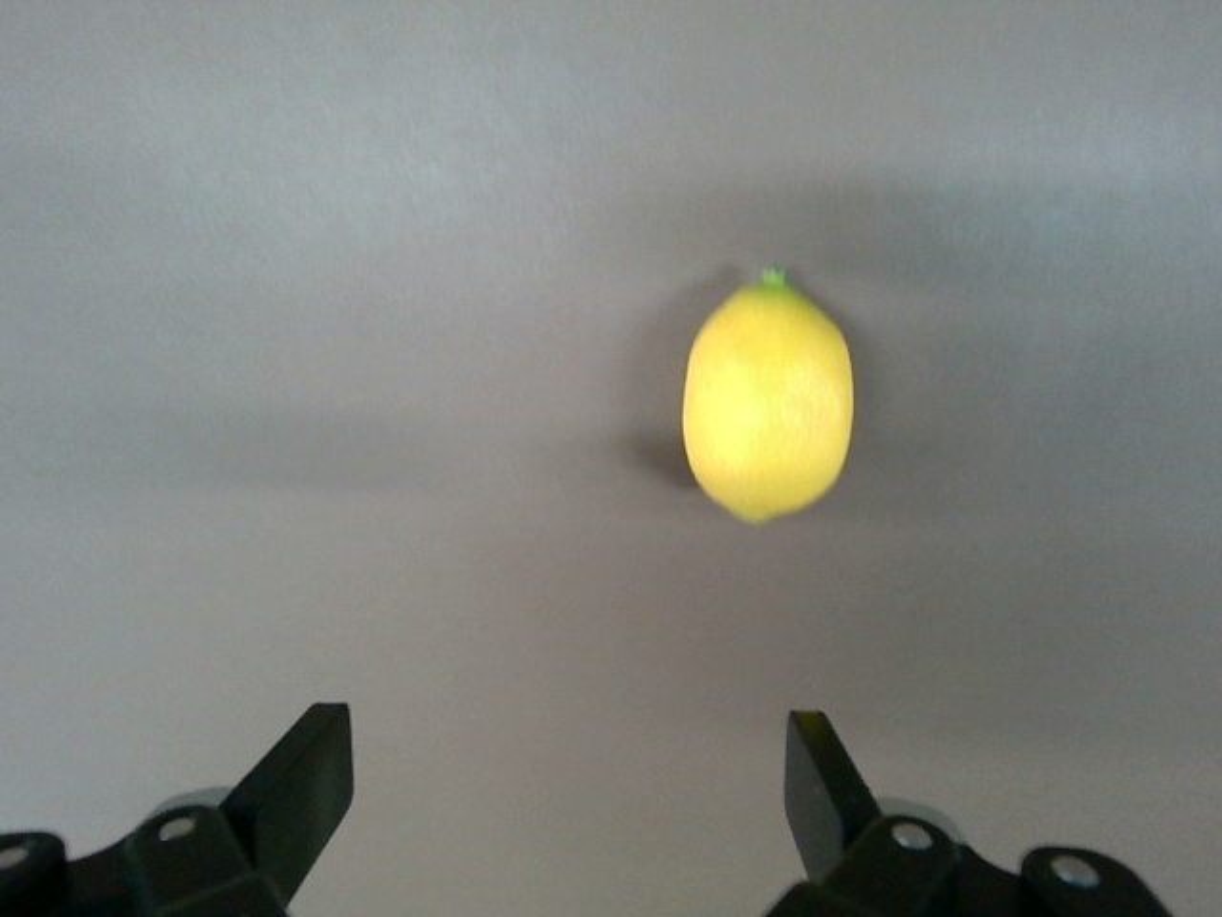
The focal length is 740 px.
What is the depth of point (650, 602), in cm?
34.9
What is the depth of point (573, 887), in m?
0.413
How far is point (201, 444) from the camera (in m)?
0.329
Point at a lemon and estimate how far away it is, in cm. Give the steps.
Pixel: (770, 371)
Opposite edges: (767, 272), (767, 518)
Apparent size = 518 - 272 = 246 px
Physical size ≈ 9.4 cm
Depth = focal length * physical size / apparent size = 740 * 9.4 / 246 = 28.3 cm
